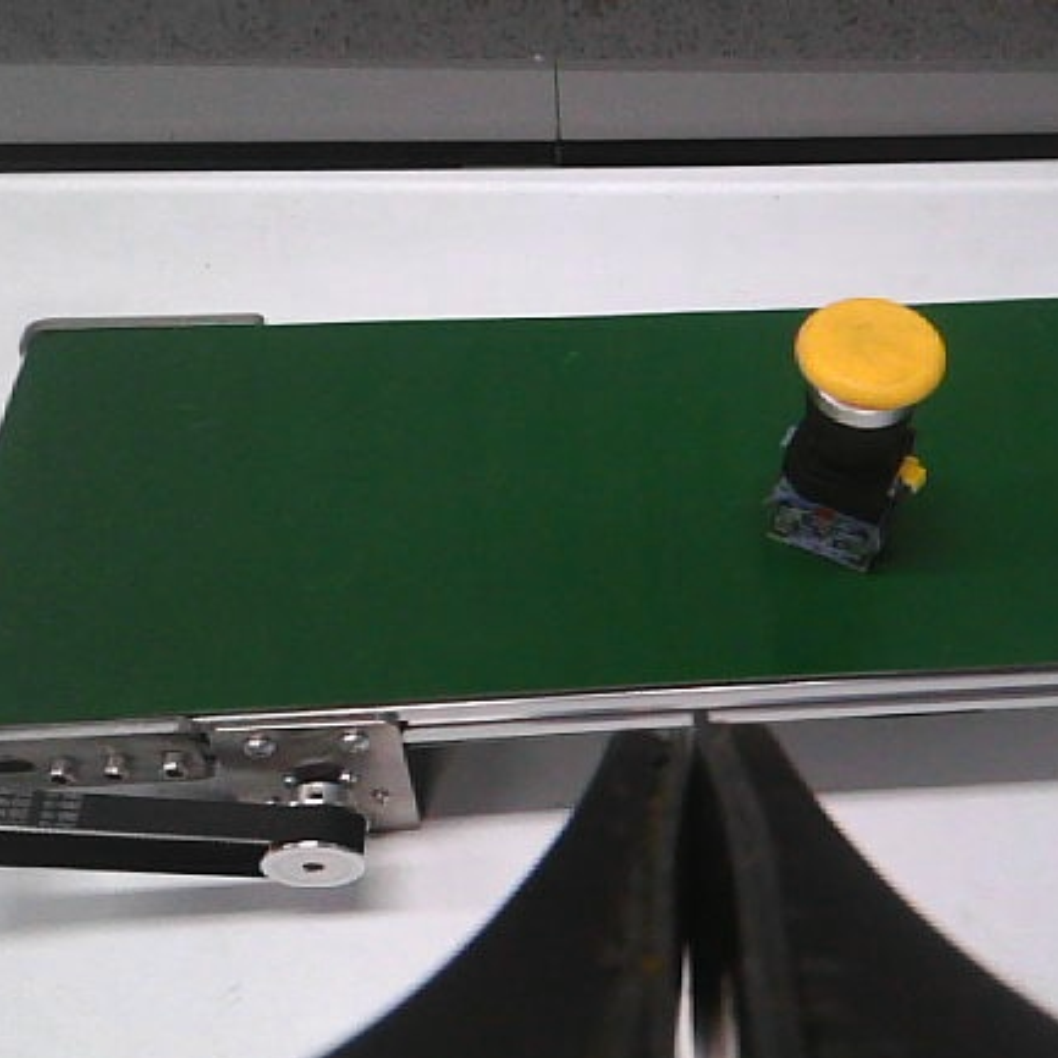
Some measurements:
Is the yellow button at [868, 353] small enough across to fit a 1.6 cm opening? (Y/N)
N

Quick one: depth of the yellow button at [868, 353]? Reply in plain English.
The estimated depth of the yellow button at [868, 353] from the camera is 299 mm.

